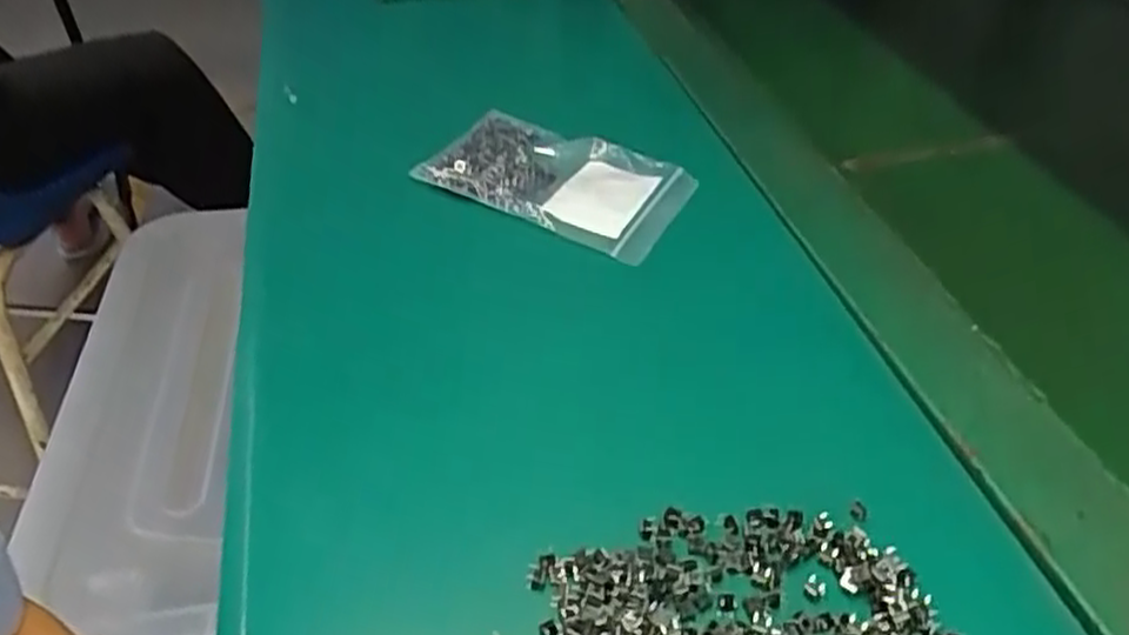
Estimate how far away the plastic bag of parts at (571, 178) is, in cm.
52.0
